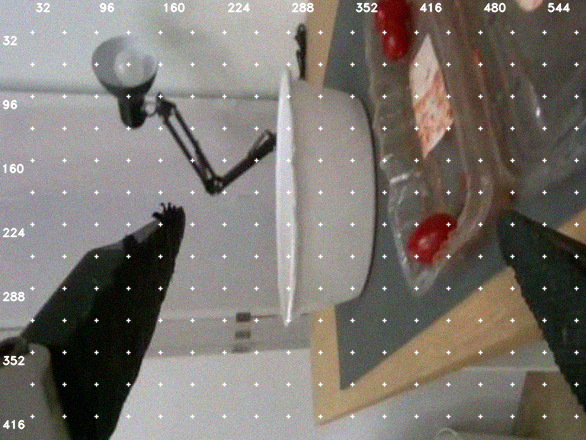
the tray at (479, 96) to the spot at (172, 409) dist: 110.2 cm.
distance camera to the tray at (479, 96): 19.0 cm.
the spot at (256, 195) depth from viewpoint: 140.6 cm.
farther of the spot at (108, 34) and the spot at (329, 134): The spot at (108, 34).
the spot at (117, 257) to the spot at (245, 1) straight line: 89.7 cm.
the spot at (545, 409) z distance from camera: 113.1 cm.
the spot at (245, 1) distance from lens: 89.5 cm.
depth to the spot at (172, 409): 109.1 cm.
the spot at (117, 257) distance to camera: 9.4 cm.
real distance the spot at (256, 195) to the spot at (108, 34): 62.8 cm.
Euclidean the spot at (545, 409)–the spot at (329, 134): 117.4 cm.
